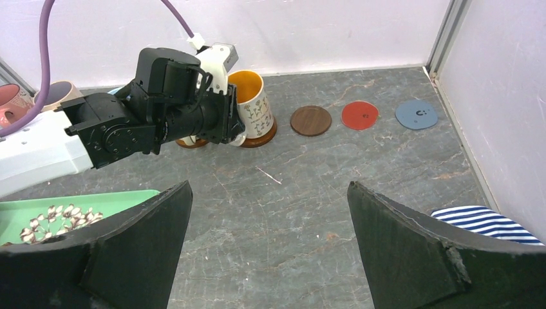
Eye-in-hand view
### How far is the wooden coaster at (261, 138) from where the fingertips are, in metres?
I estimate 0.446 metres.

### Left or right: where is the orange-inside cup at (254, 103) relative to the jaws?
Hmm, left.

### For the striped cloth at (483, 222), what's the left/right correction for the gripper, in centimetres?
33.1 centimetres to the right or so.

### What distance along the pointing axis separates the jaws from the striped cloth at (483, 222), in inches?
I'd say 4.3 inches.

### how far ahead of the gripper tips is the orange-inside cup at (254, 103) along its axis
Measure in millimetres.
313 millimetres more.

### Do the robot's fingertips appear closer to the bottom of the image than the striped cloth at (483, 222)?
No.

